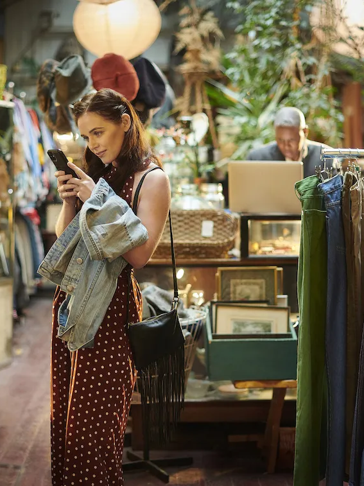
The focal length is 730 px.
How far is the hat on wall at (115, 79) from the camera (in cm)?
370.1
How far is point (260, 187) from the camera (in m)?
3.69
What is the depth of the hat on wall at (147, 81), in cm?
407.0
